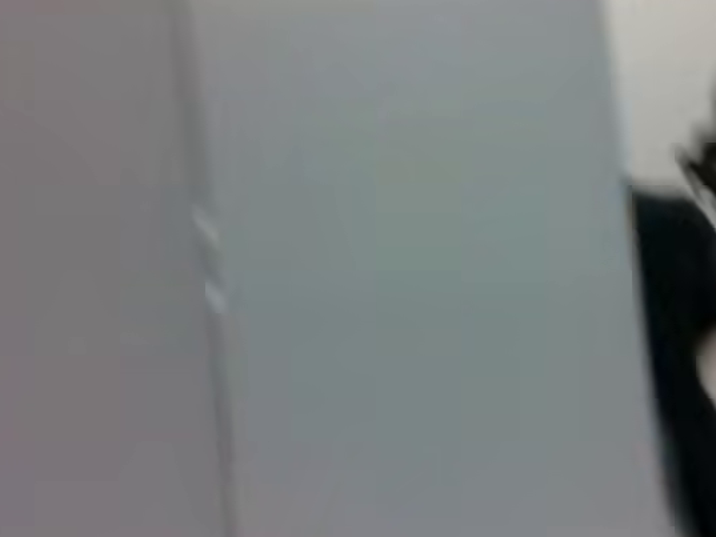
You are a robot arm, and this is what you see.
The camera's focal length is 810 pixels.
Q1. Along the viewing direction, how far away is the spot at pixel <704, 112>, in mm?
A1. Estimated at 1728mm.

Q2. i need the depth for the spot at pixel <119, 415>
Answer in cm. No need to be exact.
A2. Approximately 57cm.

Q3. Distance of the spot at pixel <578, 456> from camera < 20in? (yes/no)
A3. no

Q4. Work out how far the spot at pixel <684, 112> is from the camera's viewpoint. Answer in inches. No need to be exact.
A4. 68in, roughly.

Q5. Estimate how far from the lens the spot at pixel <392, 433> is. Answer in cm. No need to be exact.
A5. The camera is 70cm from the spot at pixel <392, 433>.

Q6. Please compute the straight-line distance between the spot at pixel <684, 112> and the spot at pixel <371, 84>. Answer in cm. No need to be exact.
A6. 131cm or so.

